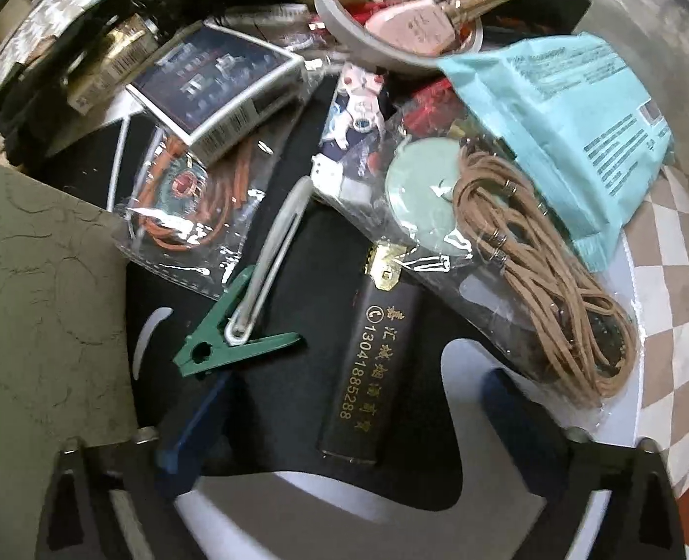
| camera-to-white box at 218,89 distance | 0.095 m. |
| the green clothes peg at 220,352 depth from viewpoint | 0.099 m. |
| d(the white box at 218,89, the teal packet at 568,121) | 0.139 m. |
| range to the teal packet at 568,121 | 0.081 m. |
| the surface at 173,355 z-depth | 0.110 m. |
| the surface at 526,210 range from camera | 0.098 m. |
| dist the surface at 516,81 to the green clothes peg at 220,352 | 0.152 m. |
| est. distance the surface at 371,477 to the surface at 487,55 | 0.174 m. |
